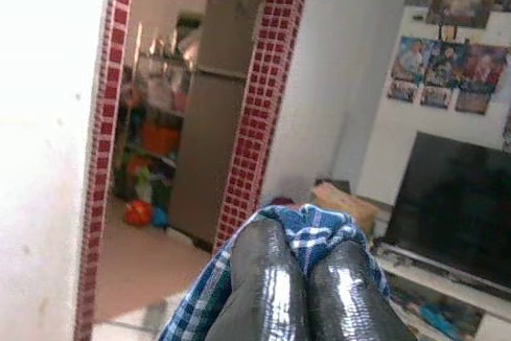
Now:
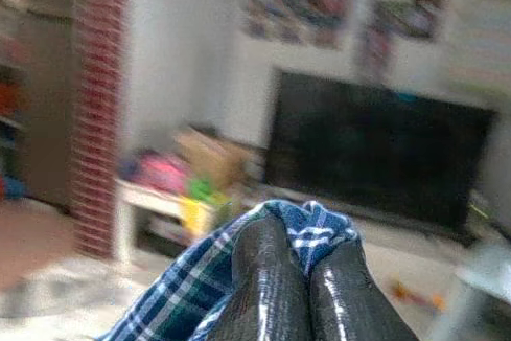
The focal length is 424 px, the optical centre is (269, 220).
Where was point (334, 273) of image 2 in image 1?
on the gripper
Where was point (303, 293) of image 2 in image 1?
on the gripper
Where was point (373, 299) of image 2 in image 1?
on the gripper
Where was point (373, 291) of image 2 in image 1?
on the gripper
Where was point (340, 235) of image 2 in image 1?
on the gripper
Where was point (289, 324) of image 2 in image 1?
on the gripper
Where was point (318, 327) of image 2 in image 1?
on the gripper
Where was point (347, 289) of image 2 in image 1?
on the gripper
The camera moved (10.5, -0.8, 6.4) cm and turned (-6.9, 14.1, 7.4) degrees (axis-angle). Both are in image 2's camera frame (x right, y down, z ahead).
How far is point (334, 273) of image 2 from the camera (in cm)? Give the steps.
Match in image 1: it moves with the camera, so can't triangulate
Estimated depth ≈ 7.3 cm
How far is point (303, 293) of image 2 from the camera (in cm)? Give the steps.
Match in image 1: it moves with the camera, so can't triangulate
Estimated depth ≈ 7.1 cm
